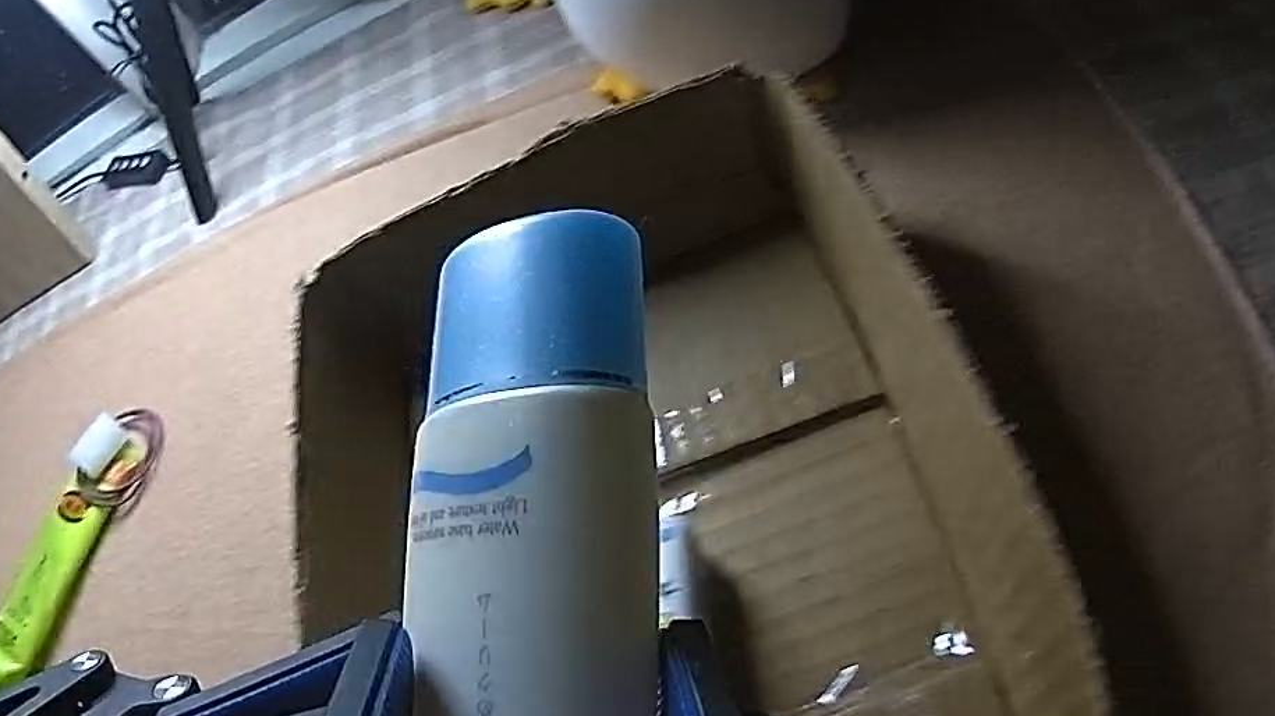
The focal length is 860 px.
If I nudge the green tube closer to the blue cap at (538, 308), which way does it travel in the photo, left or right?
Right.
Suppose a cable pulls the blue cap at (538, 308) and the green tube toward the lens at the same speed. Does the green tube arrive first?
No.
If y grows downward from the top of the photo, does the green tube have a bigger y than the blue cap at (538, 308)?
Yes.
Which side edge, right or left, would the green tube leave the frame through if it took the longest horizontal path out?
Right.
To blur out the part of the box at (304, 435) for privacy, which half of the image can stay sharp, right or left?
Right.
Moving the green tube and the blue cap at (538, 308) only sideways so that one eclipses the other as seen from the camera, which gets eclipsed, the green tube or the blue cap at (538, 308)?
The green tube.
